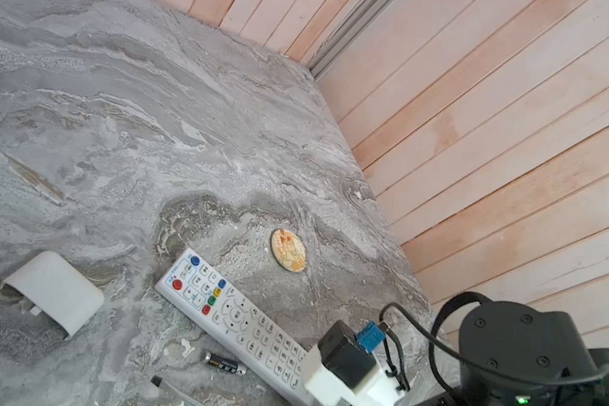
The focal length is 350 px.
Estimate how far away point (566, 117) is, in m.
0.61
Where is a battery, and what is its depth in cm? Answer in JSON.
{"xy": [222, 363], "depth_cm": 30.9}
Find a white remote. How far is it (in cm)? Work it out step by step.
Position in the image: (194, 286)
Edges: (229, 350), (261, 311)
Size in the image = √((261 − 229)² + (350 − 311)²) = 50 px
Actual size ≈ 4.7 cm
Depth = focal length × actual size / size in the image = 350 × 4.7 / 50 = 32.9 cm
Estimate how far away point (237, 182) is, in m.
0.45
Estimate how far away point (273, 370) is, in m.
0.33
